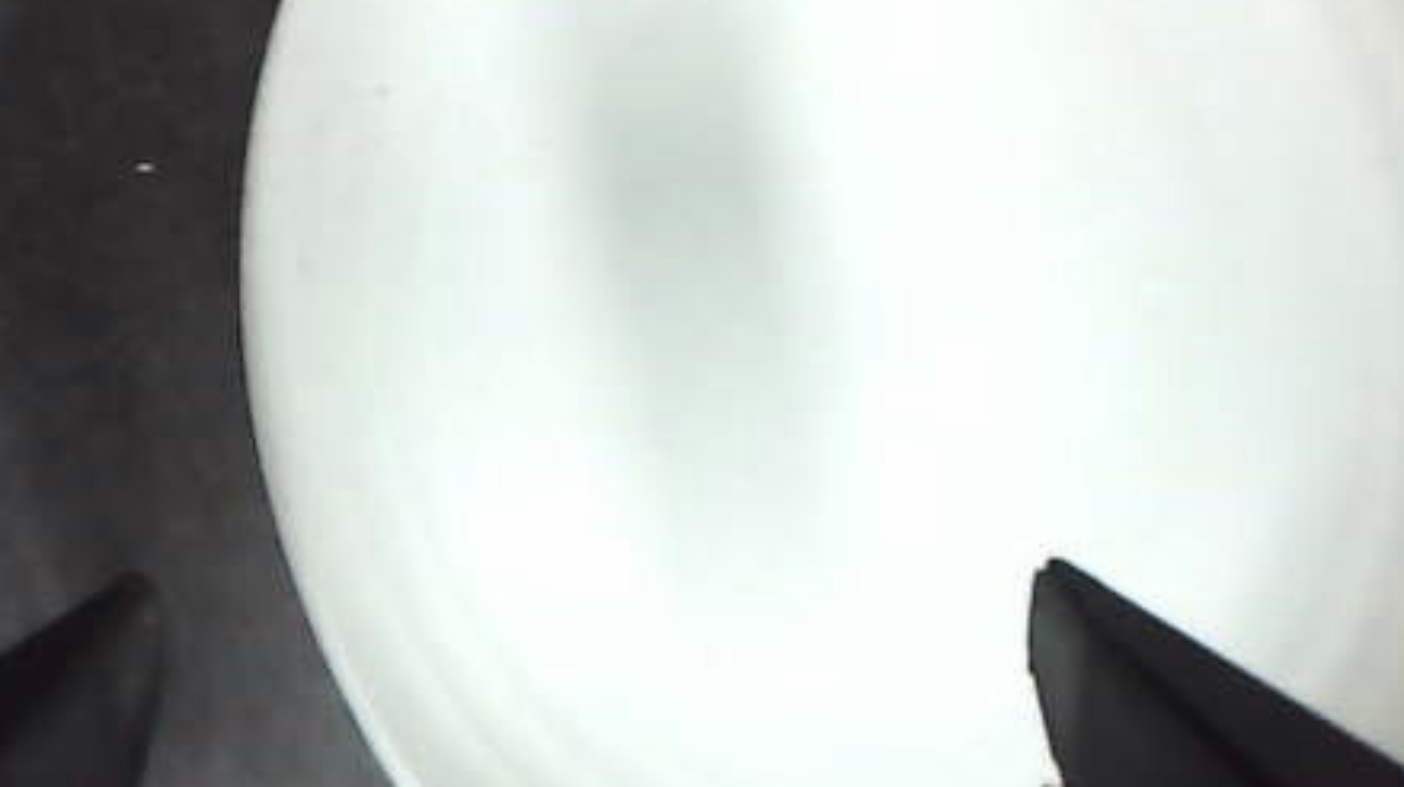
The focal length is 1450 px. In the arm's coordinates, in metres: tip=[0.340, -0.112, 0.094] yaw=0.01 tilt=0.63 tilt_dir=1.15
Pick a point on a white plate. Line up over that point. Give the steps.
White plate: pixel (909, 107)
Going straight down, the gripper lands at: (467, 594)
Offset right in the picture ≈ 0.068 m
Offset up in the picture ≈ 0.070 m
Picture right, in the arm's axes = (cos(yaw), sin(yaw)) = (cos(0.01), sin(0.01)) = (1.000, 0.010)
Picture up, in the arm's axes = (-sin(yaw), cos(yaw)) = (-0.010, 1.000)
Move = offset right × picture right + offset up × picture up = 0.068 × (1.000, 0.010) + 0.070 × (-0.010, 1.000) = (0.067, 0.071) m
Target = tip + move = (0.340, -0.112) + (0.067, 0.071) = (0.407, -0.041) m
Length of the move = √(0.067² + 0.071²) = 0.098 m
Lined up before moving (within 0.02 m)? 0.098 ≥ 0.02, so no
